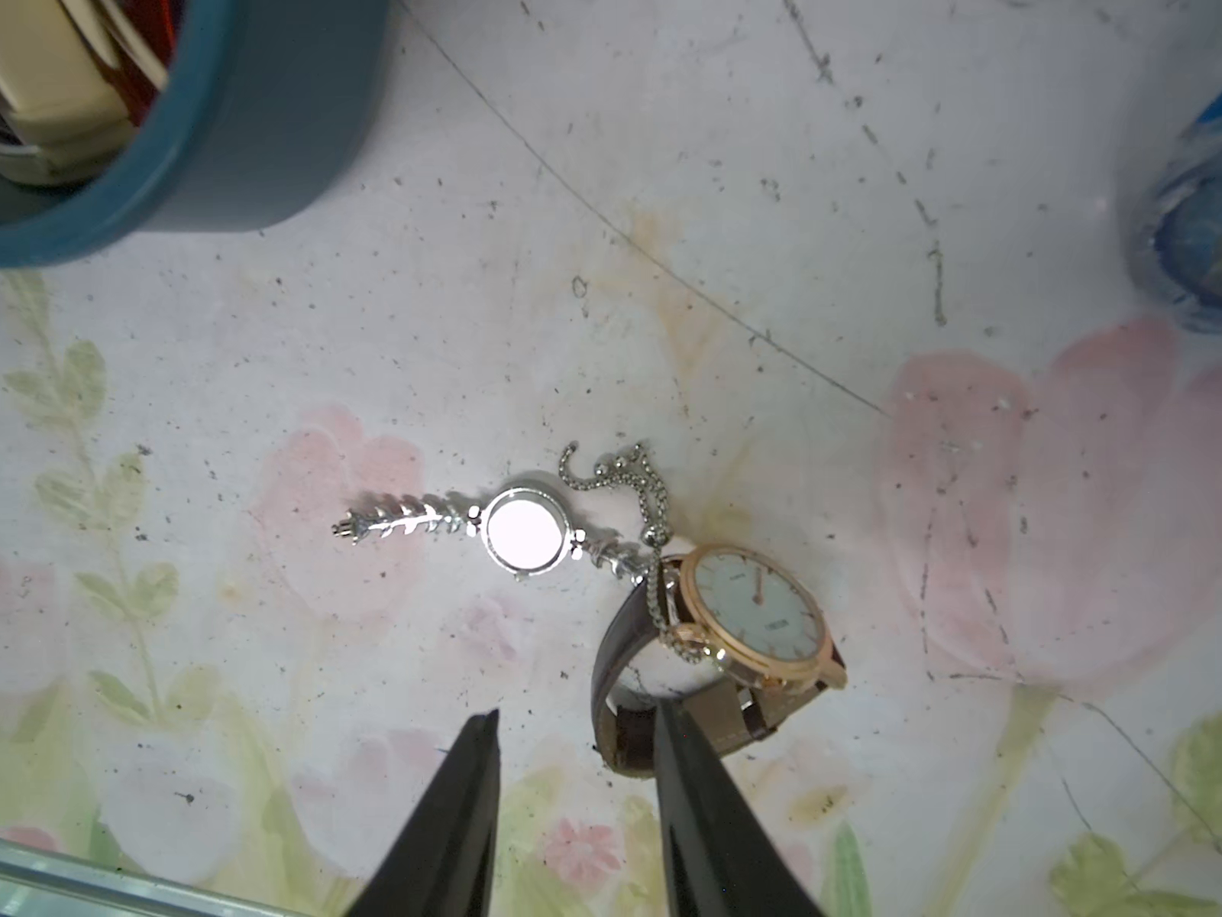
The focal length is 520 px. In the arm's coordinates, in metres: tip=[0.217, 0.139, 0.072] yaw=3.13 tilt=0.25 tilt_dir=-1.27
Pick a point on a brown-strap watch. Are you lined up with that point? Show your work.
Brown-strap watch: pixel (753, 616)
Spot straight below the gripper: (591, 578)
Error right in the image ≈ 0.041 m
Error up in the image ≈ 0.004 m
Image right, in the arm's axes = (cos(yaw), sin(yaw)) = (cos(3.13), sin(3.13)) = (-1.000, 0.012)
Image up, in the arm's axes = (-sin(yaw), cos(yaw)) = (-0.012, -1.000)
Move = error right · image right + error up · image up = 0.041 · (-1.000, 0.012) + 0.004 · (-0.012, -1.000) = (-0.041, -0.004) m
Target = tip + move = (0.217, 0.139) + (-0.041, -0.004) = (0.176, 0.135) m
Length of the move = √((-0.041)² + (-0.004)²) = 0.041 m
Lined up (within 0.02 m)? 0.041 ≥ 0.02, so no
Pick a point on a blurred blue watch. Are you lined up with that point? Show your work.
Blurred blue watch: pixel (527, 531)
Spot straight below the gripper: (591, 578)
Error right in the image ≈ -0.018 m
Error up in the image ≈ 0.016 m
Image right, in the arm's axes = (cos(yaw), sin(yaw)) = (cos(3.13), sin(3.13)) = (-1.000, 0.012)
Image up, in the arm's axes = (-sin(yaw), cos(yaw)) = (-0.012, -1.000)
Move = error right · image right + error up · image up = -0.018 · (-1.000, 0.012) + 0.016 · (-0.012, -1.000) = (0.018, -0.016) m
Target = tip + move = (0.217, 0.139) + (0.018, -0.016) = (0.235, 0.123) m
Length of the move = √(0.018² + (-0.016)²) = 0.024 m
Lined up (within 0.02 m)? 0.024 ≥ 0.02, so no
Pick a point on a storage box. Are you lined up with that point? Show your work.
Storage box: pixel (257, 137)
Spot straight below the gripper: (591, 578)
Error right in the image ≈ -0.057 m
Error up in the image ≈ 0.099 m
Image right, in the arm's axes = (cos(yaw), sin(yaw)) = (cos(3.13), sin(3.13)) = (-1.000, 0.012)
Image up, in the arm's axes = (-sin(yaw), cos(yaw)) = (-0.012, -1.000)
Move = error right · image right + error up · image up = -0.057 · (-1.000, 0.012) + 0.099 · (-0.012, -1.000) = (0.056, -0.100) m
Target = tip + move = (0.217, 0.139) + (0.056, -0.100) = (0.273, 0.039) m
Length of the move = √(0.056² + (-0.100)²) = 0.115 m
Lined up (within 0.02 m)? 0.115 ≥ 0.02, so no
